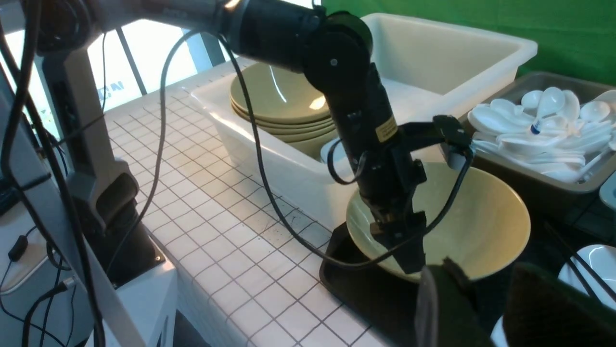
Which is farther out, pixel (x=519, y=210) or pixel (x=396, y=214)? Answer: pixel (x=519, y=210)
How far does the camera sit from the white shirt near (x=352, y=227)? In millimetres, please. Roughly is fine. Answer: white shirt not found
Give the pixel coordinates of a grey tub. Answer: (x=529, y=181)
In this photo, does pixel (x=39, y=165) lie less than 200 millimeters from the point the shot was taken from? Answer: no
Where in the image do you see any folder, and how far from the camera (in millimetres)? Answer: not found
